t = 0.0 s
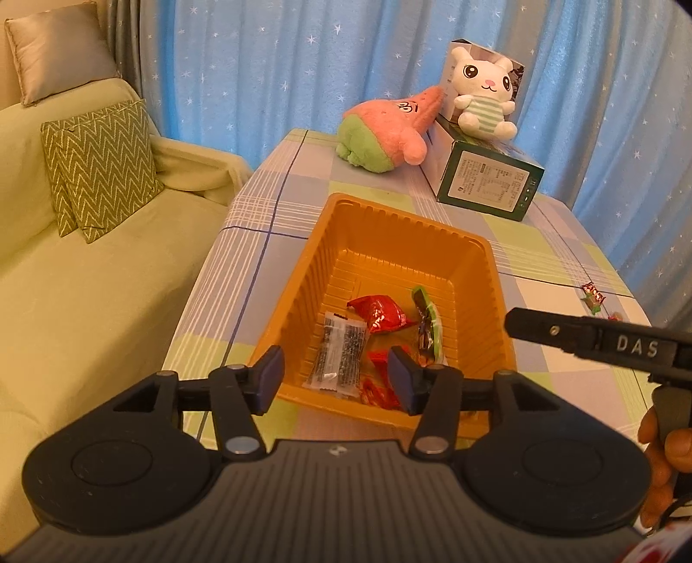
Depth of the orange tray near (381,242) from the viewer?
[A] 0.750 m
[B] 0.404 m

B

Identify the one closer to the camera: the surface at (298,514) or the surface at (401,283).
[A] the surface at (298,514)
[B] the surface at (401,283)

A

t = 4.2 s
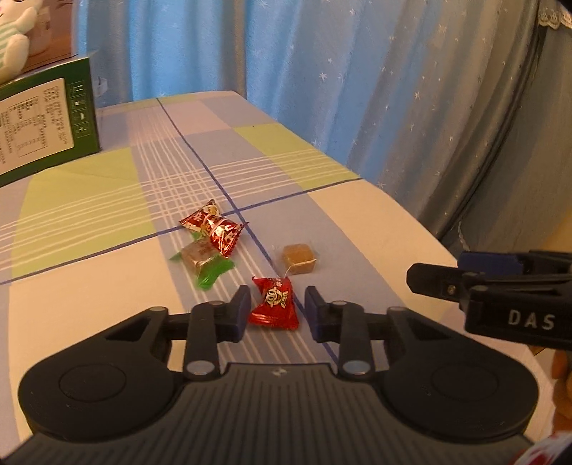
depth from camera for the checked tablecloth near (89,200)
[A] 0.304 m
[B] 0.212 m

B

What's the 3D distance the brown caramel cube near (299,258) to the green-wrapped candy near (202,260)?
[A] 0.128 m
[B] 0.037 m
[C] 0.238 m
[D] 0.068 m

D

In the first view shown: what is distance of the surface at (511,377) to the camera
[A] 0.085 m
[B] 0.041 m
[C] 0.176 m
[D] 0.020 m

A

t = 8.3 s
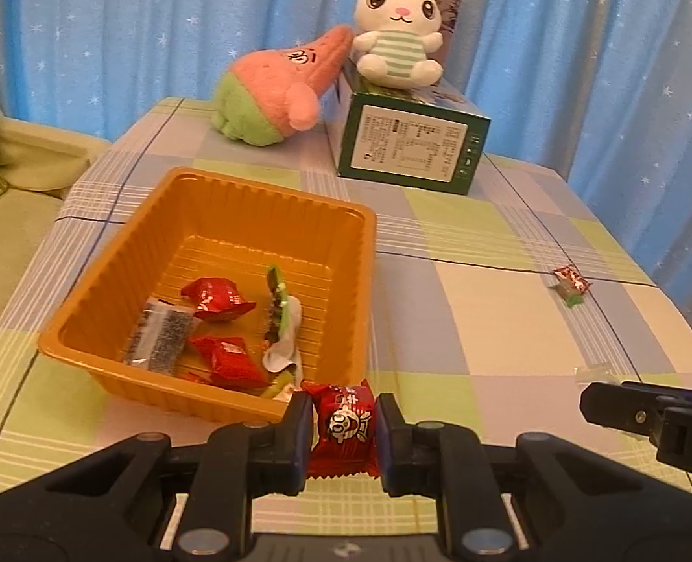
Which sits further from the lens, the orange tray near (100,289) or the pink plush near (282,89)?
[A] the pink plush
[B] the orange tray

A

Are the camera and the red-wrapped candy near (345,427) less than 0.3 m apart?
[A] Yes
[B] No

A

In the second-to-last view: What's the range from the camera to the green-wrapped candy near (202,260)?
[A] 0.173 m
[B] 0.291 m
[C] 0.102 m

A

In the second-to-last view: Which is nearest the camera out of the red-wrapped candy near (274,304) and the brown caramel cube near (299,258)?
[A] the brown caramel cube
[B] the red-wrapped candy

B

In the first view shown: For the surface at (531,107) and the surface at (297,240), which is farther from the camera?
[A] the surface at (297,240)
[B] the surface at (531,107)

B

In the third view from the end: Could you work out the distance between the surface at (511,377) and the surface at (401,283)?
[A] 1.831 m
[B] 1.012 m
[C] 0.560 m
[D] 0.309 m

D

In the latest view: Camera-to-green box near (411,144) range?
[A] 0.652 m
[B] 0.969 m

A

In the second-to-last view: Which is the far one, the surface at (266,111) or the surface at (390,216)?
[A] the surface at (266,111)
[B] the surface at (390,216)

A

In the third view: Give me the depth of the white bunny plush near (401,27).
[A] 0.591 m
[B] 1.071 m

A

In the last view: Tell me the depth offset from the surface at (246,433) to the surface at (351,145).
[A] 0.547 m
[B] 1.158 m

A

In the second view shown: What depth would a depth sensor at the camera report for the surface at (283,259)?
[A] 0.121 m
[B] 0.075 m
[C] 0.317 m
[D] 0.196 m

D

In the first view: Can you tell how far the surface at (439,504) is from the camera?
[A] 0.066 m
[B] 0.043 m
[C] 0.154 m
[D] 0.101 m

B

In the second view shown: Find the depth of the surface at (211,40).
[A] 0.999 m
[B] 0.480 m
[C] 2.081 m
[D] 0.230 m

B

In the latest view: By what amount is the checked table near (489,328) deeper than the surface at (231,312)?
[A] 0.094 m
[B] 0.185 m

A

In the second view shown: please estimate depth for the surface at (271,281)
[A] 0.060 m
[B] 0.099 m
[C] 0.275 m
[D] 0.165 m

D

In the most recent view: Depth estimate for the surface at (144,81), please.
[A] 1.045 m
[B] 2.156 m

A

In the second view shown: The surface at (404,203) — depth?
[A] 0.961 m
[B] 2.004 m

A

